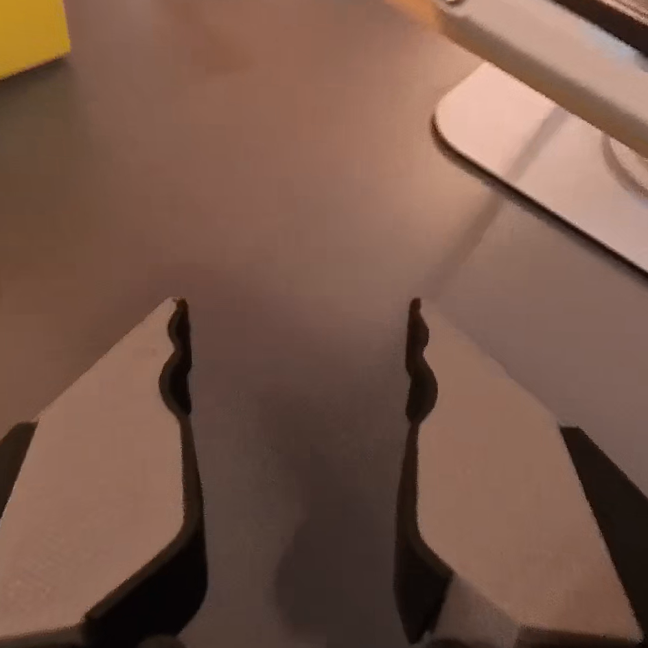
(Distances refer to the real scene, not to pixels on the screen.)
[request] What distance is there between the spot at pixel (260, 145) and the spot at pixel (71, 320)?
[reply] ~12.2 cm
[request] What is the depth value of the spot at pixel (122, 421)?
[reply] ~8.9 cm
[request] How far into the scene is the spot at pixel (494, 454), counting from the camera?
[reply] ~8.6 cm
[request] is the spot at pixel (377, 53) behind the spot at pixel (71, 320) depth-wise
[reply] Yes
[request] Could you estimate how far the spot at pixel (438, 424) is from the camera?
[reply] ~9.3 cm
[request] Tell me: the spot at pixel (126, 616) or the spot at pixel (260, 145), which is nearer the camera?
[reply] The spot at pixel (126, 616)
